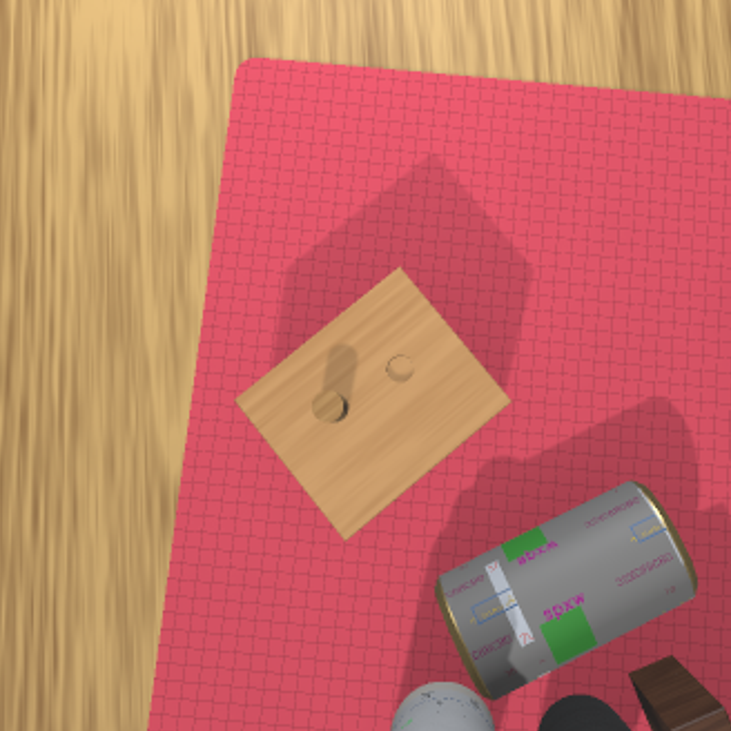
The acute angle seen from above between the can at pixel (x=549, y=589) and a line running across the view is 25°.
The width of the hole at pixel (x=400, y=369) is 13 mm.
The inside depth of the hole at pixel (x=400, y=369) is 4 mm.
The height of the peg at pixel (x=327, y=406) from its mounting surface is 22 mm.
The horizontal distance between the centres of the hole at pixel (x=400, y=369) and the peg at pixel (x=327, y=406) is 37 mm.
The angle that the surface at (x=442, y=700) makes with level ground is 90°.
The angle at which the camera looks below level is 83°.
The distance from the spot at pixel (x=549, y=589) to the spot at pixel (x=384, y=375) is 131 mm.
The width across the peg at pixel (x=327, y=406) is 15 mm.
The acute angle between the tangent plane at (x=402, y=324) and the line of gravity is 90°.
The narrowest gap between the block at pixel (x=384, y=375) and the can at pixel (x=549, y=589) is 46 mm.
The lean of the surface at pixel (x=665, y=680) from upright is 0°.
